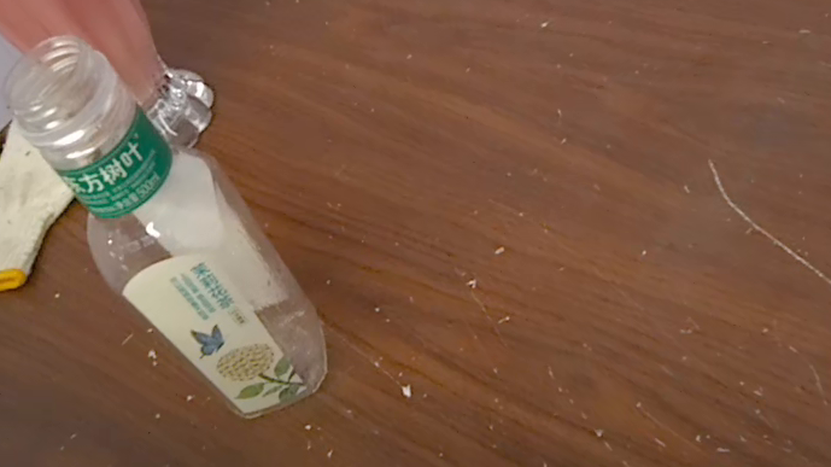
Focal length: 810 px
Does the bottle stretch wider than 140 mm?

no

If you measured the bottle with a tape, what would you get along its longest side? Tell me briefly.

Around 200 mm long.

